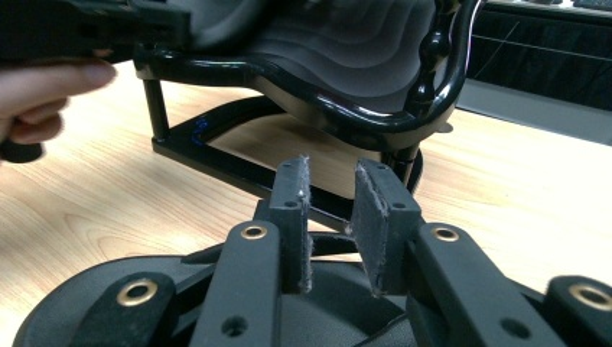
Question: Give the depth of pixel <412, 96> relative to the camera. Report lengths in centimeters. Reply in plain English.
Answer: In camera coordinates, pixel <412, 96> has a depth of 18.5 cm.

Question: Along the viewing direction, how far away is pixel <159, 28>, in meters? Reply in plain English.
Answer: Along the camera's viewing axis, pixel <159, 28> is 0.211 m out.

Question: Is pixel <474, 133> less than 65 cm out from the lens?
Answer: yes

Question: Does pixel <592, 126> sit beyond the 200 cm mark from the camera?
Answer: no

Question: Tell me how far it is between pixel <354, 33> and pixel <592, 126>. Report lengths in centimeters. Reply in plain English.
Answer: The distance from pixel <354, 33> to pixel <592, 126> is 169.4 cm.

